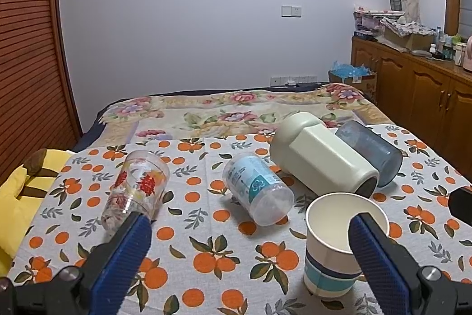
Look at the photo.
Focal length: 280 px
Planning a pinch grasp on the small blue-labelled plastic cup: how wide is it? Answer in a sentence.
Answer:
In reality, the small blue-labelled plastic cup is 0.052 m wide.
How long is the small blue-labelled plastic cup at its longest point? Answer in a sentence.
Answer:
The true length of the small blue-labelled plastic cup, not its pixel size, is 0.093 m.
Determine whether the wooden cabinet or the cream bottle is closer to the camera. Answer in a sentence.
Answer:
Looking at the wooden cabinet and the cream bottle, what sits nearer the lens is the cream bottle.
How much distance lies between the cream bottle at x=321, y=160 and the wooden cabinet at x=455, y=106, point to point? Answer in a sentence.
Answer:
The distance separating the cream bottle and the wooden cabinet is roughly 1.440 m.
